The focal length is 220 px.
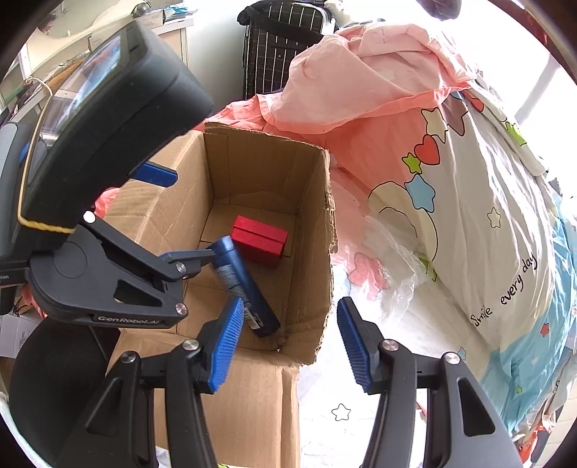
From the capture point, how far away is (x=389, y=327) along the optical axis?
0.319 meters

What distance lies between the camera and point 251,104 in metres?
0.470

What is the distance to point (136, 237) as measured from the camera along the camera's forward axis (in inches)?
6.41

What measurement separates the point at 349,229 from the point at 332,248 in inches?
7.70

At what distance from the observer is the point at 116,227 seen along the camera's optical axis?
0.168m

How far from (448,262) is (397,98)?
0.294 metres

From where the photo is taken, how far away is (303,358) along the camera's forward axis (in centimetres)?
16.4

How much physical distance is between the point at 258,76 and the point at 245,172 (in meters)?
0.637

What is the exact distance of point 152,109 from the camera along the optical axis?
35mm

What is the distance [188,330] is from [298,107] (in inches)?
15.34

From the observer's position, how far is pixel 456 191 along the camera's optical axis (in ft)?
0.870

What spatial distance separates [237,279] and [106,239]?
17.6 centimetres

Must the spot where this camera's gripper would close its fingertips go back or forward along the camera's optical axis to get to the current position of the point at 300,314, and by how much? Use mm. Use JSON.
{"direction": "forward", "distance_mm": 110}

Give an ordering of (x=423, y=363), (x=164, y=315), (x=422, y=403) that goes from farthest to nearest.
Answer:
(x=422, y=403) → (x=164, y=315) → (x=423, y=363)

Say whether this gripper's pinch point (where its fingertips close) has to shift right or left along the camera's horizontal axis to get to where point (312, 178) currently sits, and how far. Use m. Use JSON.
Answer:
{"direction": "right", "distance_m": 0.030}

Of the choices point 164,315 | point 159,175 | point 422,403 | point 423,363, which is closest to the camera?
point 423,363

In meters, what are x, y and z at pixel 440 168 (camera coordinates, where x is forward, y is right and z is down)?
(0.270, 0.237, -0.122)

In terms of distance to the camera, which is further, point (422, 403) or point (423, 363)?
point (422, 403)

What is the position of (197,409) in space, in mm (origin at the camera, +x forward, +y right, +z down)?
(48, -27, 49)

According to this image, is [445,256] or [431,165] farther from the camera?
[445,256]

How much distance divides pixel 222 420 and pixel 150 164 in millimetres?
190

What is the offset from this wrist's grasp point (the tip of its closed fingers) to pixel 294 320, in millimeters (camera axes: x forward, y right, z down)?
(133, 6, 55)

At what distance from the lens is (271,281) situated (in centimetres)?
32.2

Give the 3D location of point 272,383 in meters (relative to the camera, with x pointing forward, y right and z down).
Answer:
(0.130, -0.011, 0.094)

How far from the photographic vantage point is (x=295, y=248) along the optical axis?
337 mm

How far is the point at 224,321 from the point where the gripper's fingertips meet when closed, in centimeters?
4.5

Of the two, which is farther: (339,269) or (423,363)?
(339,269)
